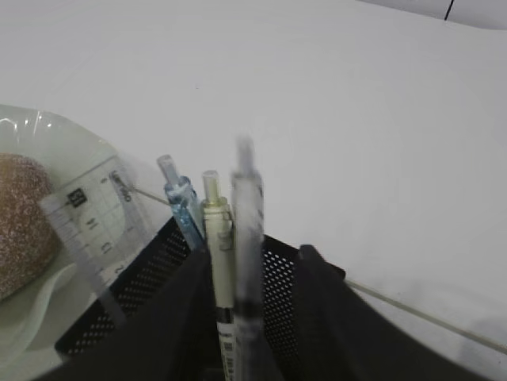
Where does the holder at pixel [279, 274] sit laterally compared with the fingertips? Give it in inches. In the left-right direction, the holder at pixel [279, 274] is displaced from the claw by 0.5 in to the right.
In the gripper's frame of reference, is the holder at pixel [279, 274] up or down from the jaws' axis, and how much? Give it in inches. The up/down move of the end effector in its own frame that lines it up with the holder at pixel [279, 274] is 1.1 in down.
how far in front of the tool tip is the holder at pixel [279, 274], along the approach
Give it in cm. The gripper's remaining advance to be level with the holder at pixel [279, 274] is 2.8 cm.
